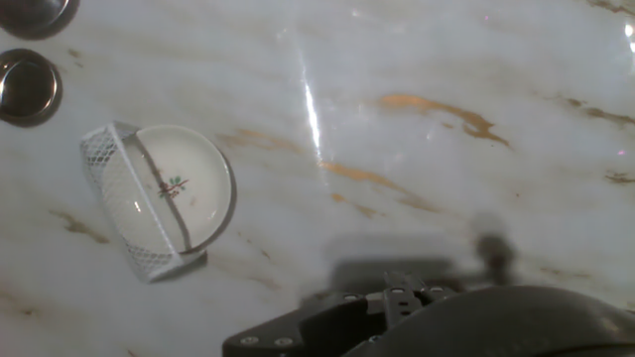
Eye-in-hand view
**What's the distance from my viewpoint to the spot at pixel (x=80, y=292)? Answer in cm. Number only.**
37.3

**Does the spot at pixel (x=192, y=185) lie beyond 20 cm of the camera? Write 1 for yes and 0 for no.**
1

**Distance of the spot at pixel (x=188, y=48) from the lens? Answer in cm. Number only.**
37.4

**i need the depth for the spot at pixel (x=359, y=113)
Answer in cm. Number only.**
37.1

